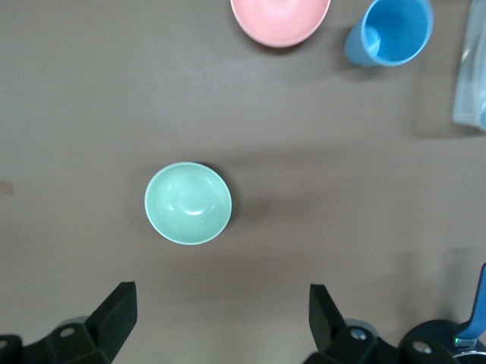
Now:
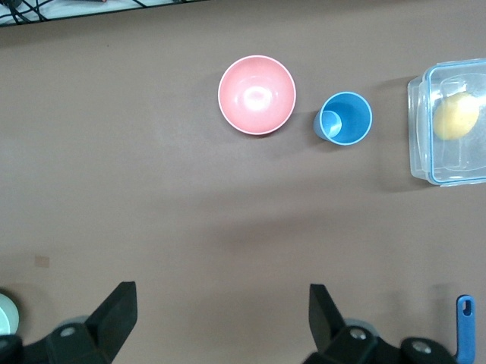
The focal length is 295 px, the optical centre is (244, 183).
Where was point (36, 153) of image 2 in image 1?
out of view
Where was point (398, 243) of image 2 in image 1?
[421, 199]
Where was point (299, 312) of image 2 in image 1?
[300, 266]
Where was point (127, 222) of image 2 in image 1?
[107, 148]
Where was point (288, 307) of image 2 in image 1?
[288, 259]
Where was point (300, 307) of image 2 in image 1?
[301, 260]
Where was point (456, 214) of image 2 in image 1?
out of view
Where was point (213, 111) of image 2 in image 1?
[220, 14]
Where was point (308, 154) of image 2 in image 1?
[334, 82]
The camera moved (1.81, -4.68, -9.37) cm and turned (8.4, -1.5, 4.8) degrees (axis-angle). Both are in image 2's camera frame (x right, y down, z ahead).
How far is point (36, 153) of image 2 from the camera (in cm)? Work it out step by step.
Match in image 1: out of view, so can't triangulate
Depth by eye ~ 57.5 cm
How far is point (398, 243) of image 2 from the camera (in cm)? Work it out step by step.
Match in image 1: (421, 199)
Lens distortion: small
Without the rotation = (421, 199) rotated by (-8.4, 1.5, -4.8) degrees = (437, 228)
Parallax in x = 437 - 398 = 39 px
Pixels from centre = 437 - 244 = 193 px
Depth = (focal length * move right - pixels from centre * move ahead) / parallax = (295 * 1.81 - 193 * (-9.37)) / 39 = (533.95 - (-1808.41)) / 39 = 2342.36 / 39 = 60.1 cm
